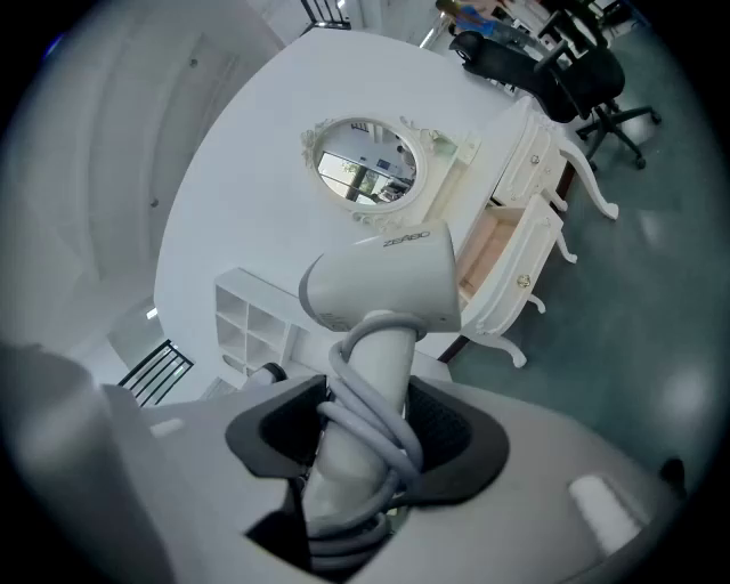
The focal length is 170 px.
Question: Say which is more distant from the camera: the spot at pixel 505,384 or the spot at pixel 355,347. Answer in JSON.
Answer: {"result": "spot at pixel 505,384"}

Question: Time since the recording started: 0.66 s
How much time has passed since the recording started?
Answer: 0.66 s

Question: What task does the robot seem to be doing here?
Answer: It seems to be moving a hair dryer, perhaps to put it away in the open drawer.

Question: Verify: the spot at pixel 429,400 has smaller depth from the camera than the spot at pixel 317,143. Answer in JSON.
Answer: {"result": true}

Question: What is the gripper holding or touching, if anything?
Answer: It is holding a hair dryer by its handle, which has the cord wrapped around it.

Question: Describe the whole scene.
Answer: A gripper with dark fingers is in front of a white vanity table with an ornate oval mirror and an open drawer, holding a pale hair dryer. White shelving stands against the white wall nearby, and a black office chair sits on a greenish floor in the background.

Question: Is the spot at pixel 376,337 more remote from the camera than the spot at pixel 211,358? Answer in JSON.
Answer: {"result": false}

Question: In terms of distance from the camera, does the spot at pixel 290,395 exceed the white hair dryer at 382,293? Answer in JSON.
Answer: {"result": false}

